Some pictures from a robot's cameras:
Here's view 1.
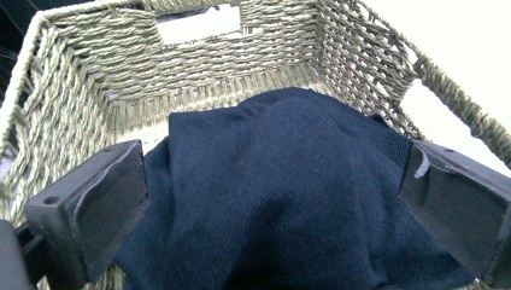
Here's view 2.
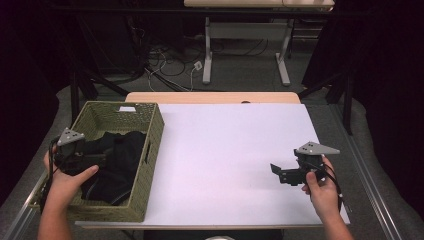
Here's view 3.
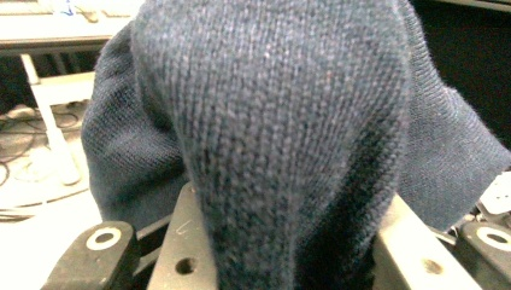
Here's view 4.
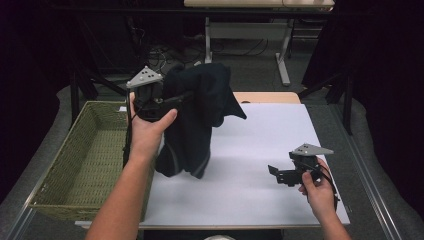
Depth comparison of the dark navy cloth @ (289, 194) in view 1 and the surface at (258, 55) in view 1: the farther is the surface at (258, 55) in view 1.
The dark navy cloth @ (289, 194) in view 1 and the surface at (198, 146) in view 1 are 9.8cm apart.
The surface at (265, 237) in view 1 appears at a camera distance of 10.3cm.
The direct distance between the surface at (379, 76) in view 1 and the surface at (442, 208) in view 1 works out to 16.4cm.
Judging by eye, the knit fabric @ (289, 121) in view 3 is 5.3cm from the camera.
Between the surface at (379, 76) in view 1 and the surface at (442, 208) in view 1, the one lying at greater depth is the surface at (379, 76) in view 1.
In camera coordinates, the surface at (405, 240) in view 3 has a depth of 6.0cm.
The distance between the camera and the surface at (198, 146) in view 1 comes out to 18.2cm.
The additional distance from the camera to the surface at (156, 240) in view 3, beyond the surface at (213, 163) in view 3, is 2.2cm.
